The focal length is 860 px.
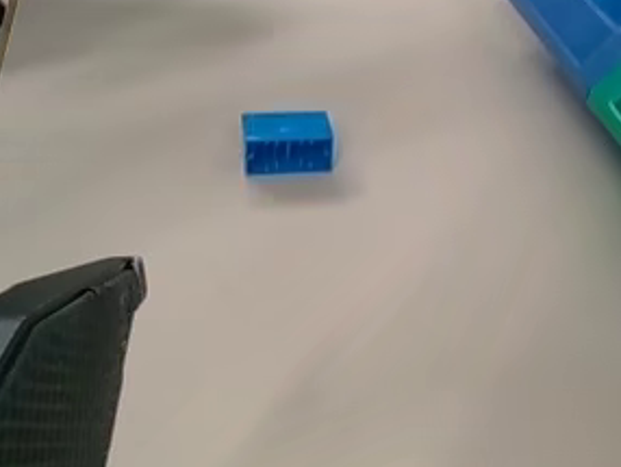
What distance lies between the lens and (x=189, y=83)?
0.357m

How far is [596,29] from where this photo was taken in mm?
317

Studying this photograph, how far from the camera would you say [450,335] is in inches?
9.71

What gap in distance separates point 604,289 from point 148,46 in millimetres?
224

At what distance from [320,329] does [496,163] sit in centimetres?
10.8

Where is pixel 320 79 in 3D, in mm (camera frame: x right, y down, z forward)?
(5, -65, 365)

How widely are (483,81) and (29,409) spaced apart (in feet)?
1.052

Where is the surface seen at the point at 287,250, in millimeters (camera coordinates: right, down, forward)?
(-7, 5, 276)

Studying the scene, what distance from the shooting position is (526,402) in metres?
0.226

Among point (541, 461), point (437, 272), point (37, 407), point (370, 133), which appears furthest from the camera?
point (370, 133)

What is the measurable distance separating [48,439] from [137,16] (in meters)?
0.351

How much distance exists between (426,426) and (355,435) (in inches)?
0.73

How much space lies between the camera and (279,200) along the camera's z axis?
296 millimetres

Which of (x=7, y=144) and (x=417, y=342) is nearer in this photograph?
(x=417, y=342)

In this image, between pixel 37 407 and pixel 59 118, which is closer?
pixel 37 407

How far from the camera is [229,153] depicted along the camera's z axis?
31.9cm

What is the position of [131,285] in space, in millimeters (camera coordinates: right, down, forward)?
(-20, 6, 99)

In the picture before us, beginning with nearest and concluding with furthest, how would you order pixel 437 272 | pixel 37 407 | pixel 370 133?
pixel 37 407 → pixel 437 272 → pixel 370 133

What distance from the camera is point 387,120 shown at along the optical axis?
340 mm

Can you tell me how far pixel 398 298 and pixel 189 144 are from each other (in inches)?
4.26

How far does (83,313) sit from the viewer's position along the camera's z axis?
87 millimetres

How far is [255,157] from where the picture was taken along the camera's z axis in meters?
0.303

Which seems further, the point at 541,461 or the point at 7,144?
the point at 7,144
